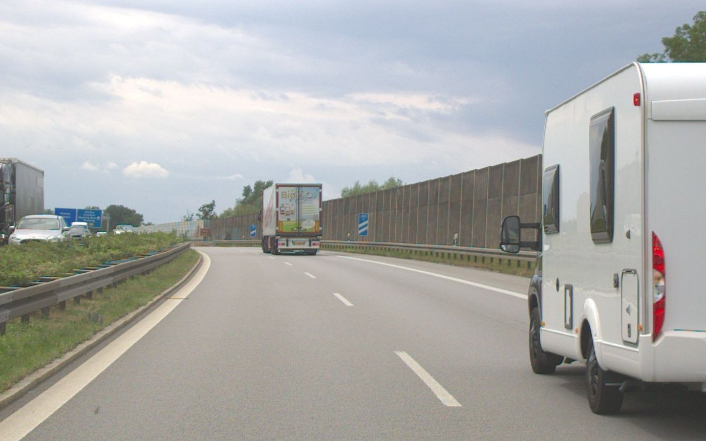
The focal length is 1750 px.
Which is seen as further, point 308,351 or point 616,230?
point 308,351

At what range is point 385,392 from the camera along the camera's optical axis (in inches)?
611

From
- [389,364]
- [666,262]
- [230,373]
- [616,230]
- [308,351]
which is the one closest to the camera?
[666,262]

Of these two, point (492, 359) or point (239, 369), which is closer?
point (239, 369)

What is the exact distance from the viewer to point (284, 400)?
587 inches

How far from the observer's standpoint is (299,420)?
43.7 feet

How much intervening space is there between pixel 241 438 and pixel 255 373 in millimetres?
5156

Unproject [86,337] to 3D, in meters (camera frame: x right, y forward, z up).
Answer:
(-3.12, 20.46, -1.36)

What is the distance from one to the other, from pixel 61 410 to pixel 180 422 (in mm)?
1260

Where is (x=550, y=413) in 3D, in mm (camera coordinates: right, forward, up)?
(1557, 13895, -1516)

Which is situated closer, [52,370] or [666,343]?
[666,343]

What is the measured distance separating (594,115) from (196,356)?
261 inches

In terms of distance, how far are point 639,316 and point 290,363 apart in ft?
22.0

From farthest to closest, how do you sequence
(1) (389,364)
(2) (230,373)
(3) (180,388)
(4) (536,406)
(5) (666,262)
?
1. (1) (389,364)
2. (2) (230,373)
3. (3) (180,388)
4. (4) (536,406)
5. (5) (666,262)

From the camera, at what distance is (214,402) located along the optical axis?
48.0 feet

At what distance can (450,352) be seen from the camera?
20.1m

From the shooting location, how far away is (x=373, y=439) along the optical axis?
12239 millimetres

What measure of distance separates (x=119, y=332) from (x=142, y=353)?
10.8 ft

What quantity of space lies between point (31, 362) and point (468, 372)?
170 inches

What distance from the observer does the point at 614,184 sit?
13.4 m

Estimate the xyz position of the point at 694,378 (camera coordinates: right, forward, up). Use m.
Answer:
(2.09, 10.78, -0.96)

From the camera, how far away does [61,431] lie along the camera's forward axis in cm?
1249

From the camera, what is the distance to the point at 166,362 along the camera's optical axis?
1869 cm
